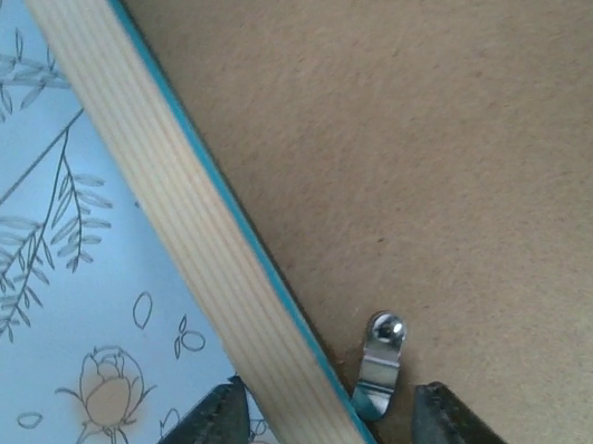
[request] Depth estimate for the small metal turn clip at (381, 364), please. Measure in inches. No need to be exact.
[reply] Roughly 4 inches.
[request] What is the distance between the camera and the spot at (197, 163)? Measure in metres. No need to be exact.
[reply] Roughly 0.10 metres.
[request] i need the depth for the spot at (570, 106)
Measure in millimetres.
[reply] Roughly 104 millimetres.
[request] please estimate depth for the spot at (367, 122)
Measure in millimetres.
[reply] Roughly 108 millimetres.
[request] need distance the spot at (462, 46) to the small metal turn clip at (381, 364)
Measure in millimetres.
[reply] Roughly 73 millimetres.
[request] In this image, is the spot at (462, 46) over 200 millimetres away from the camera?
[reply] No.
